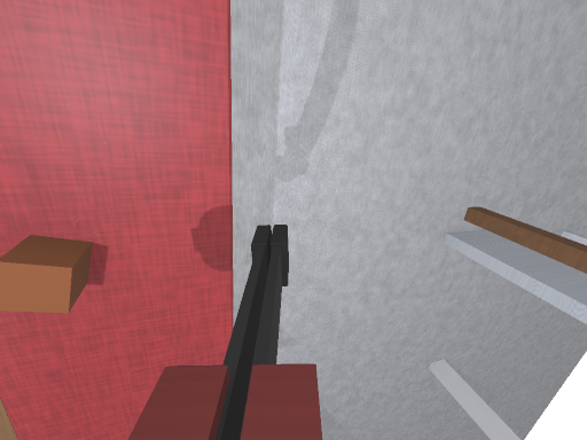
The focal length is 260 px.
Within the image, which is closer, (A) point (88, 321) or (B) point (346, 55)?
(A) point (88, 321)

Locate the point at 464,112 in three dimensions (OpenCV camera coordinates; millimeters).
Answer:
(805, -503, 1218)

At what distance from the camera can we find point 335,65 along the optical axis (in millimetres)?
954

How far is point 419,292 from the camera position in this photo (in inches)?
64.75

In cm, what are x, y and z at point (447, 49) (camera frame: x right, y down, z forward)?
(63.5, -70.1, 106.8)

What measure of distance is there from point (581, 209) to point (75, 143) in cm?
279.4

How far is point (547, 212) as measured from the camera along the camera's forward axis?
1.749m

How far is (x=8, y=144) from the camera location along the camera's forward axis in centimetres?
13.8

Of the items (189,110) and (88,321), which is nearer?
(189,110)

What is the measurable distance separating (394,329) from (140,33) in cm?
193.3

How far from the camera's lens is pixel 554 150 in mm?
1525

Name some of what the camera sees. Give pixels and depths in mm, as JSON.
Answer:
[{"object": "block", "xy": [44, 274], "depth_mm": 140}]

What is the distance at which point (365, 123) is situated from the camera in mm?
1079

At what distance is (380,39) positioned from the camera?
967 millimetres

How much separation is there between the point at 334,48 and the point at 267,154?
0.441 meters

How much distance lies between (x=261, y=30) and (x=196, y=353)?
3.125 ft

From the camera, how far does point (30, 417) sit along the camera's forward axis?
0.674ft

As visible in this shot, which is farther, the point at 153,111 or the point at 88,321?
the point at 88,321
